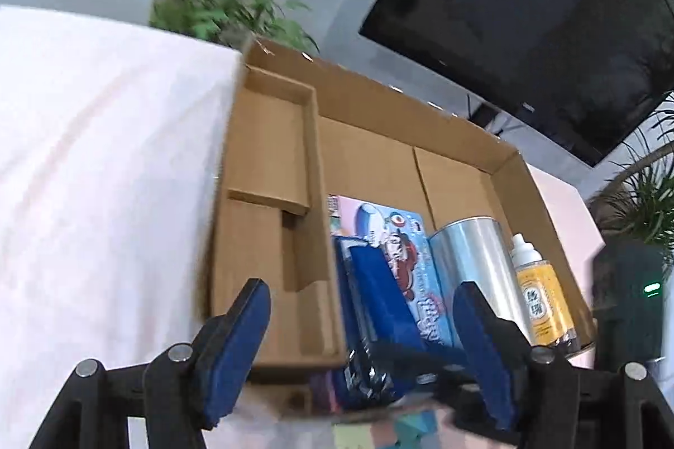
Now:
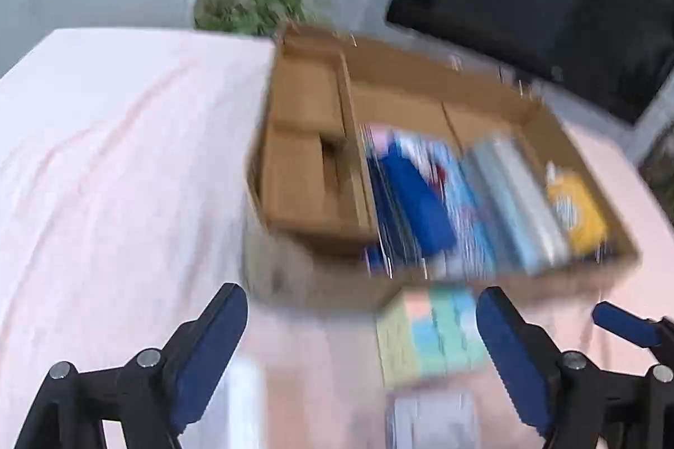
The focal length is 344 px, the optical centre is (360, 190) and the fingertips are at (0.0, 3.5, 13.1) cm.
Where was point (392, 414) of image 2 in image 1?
out of view
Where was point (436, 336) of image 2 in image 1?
out of view
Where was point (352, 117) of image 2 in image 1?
[320, 184]
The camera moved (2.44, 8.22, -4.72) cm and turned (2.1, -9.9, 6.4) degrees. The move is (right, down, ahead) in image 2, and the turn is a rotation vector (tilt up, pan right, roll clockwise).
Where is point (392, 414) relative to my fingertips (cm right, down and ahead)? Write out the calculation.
In image 1: out of view, so can't triangulate
Depth ≈ 20.3 cm
Right of the camera ≈ 2.2 cm
Down from the camera ≈ 15.6 cm
Offset = (right, down, depth) − fingertips = (2.2, 15.6, 20.3) − (0.0, 3.5, 13.1) = (2.2, 12.1, 7.2) cm
Is that point where the fingertips would close? no
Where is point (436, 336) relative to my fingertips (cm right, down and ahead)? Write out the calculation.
In image 1: out of view, so can't triangulate
Depth ≈ 21.6 cm
Right of the camera ≈ 5.2 cm
Down from the camera ≈ 9.9 cm
Offset = (right, down, depth) − fingertips = (5.2, 9.9, 21.6) − (0.0, 3.5, 13.1) = (5.2, 6.4, 8.5) cm
Is that point where the fingertips would close? no
